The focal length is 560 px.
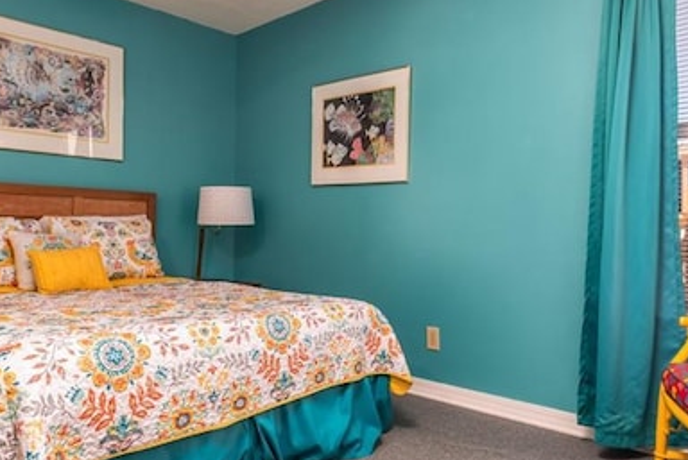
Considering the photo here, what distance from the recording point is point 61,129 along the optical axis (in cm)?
360

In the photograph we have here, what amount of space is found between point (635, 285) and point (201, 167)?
3.17 meters

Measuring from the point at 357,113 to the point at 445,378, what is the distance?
1.74m

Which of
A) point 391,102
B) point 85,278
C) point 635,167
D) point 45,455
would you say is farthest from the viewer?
point 391,102

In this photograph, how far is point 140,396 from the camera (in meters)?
1.69

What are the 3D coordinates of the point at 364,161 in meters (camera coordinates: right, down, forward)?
(0.13, -0.44, 3.61)

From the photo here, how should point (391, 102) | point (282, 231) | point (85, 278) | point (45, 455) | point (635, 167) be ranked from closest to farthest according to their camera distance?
point (45, 455), point (635, 167), point (85, 278), point (391, 102), point (282, 231)

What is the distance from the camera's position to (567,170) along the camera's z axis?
2.73 m

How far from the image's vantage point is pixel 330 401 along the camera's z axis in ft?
7.61

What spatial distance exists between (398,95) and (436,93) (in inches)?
10.4

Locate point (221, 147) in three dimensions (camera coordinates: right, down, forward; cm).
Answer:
(-98, -66, 449)

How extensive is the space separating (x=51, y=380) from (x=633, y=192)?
2271mm

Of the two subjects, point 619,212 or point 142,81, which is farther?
point 142,81

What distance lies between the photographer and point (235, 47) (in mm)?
4591

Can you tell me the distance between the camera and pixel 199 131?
4.36 meters

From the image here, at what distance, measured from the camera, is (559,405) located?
107 inches

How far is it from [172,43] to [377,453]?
10.8 ft

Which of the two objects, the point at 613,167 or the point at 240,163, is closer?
the point at 613,167

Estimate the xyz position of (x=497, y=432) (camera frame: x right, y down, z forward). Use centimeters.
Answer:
(73, 97, 266)

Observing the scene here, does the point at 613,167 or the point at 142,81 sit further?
the point at 142,81

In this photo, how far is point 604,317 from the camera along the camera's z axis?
241cm

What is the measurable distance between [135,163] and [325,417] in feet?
8.28

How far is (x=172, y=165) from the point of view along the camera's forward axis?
4196 mm
